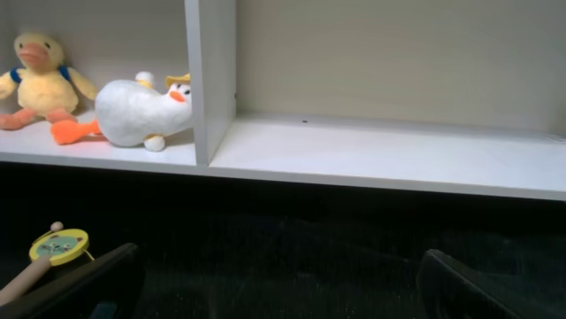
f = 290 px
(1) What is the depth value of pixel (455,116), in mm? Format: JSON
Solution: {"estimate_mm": 474}
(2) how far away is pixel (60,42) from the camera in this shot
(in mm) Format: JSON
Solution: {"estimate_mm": 418}
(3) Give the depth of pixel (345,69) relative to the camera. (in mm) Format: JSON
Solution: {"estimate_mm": 446}
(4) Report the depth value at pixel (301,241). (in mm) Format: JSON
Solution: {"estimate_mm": 349}
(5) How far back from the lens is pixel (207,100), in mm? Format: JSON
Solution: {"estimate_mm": 293}
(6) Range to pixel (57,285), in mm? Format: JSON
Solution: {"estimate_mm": 69}
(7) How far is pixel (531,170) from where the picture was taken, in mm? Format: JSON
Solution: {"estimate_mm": 350}
